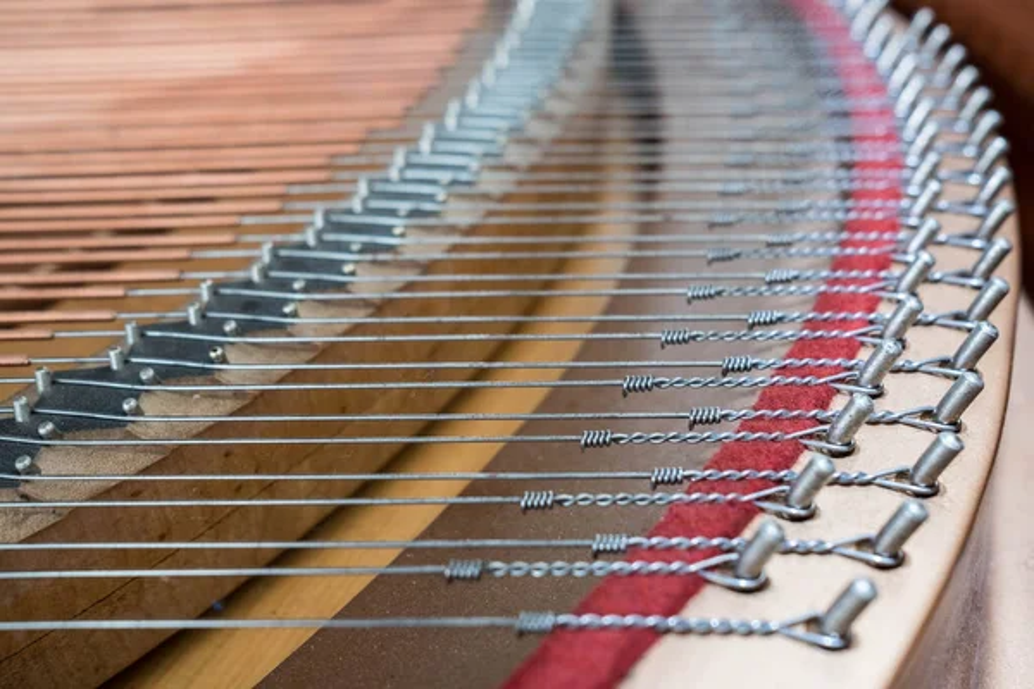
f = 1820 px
The estimated depth of the silver metal pin seen at column 759, row 550 from the camera is 30.8 centimeters.
The physical width of the silver metal pin seen at column 759, row 550 comes out to 0.5 centimeters.
